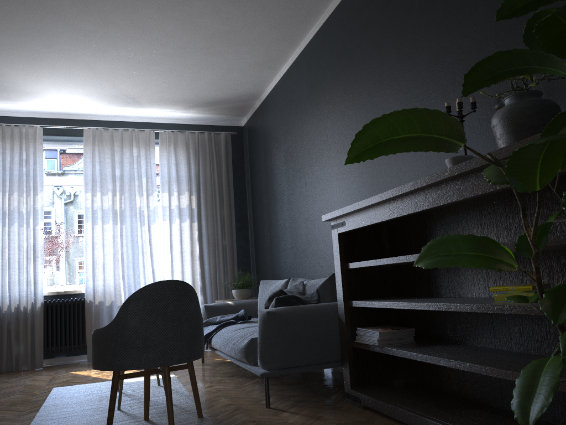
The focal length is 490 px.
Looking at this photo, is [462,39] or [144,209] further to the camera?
[144,209]

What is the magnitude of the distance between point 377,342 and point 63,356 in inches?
172

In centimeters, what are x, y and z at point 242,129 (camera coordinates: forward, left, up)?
(680, 56, 126)

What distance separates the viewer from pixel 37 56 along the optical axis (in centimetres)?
457

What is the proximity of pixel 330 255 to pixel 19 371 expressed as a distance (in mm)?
3735

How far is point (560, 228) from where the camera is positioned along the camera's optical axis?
2.00 metres

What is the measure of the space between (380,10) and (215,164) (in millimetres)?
3468

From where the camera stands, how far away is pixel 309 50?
4.54 m

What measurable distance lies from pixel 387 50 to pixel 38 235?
4.38 meters

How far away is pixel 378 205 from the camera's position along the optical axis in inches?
103

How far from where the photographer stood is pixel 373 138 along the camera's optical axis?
111cm

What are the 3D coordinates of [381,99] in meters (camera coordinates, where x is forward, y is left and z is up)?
(3.36, -0.68, 0.83)

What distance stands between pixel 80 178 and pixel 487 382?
17.6 feet

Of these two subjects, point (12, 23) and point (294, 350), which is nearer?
point (294, 350)

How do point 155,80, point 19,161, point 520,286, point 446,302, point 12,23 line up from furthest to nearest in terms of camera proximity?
point 19,161 → point 155,80 → point 12,23 → point 446,302 → point 520,286

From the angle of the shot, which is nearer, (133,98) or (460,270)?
(460,270)

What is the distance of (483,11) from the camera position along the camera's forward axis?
2.44m

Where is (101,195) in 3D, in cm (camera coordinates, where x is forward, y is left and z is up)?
(587, 217, 30)

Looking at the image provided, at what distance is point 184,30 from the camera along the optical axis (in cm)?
429

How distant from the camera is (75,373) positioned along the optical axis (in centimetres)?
489

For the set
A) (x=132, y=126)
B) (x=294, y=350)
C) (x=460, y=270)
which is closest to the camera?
(x=460, y=270)

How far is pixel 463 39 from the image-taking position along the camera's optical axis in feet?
8.47

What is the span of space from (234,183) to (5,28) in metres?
3.25
